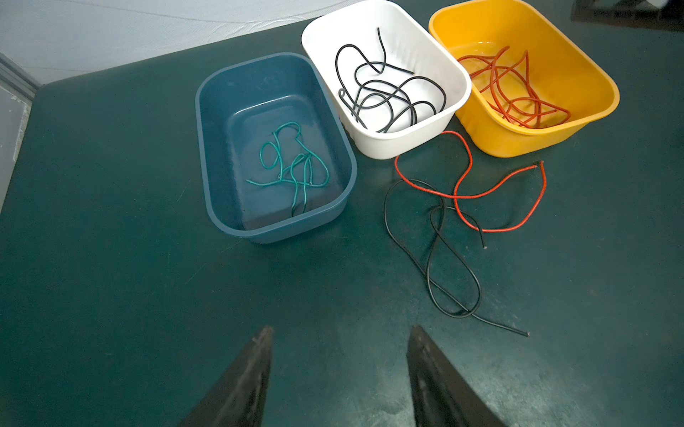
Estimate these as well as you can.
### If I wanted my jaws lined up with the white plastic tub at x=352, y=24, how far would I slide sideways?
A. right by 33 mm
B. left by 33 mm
A

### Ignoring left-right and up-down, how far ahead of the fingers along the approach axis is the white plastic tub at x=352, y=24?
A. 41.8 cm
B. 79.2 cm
A

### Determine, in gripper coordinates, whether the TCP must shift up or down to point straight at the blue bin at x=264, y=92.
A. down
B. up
B

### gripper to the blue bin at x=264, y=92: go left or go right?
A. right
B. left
B

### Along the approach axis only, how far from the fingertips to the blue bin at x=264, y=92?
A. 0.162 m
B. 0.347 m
B

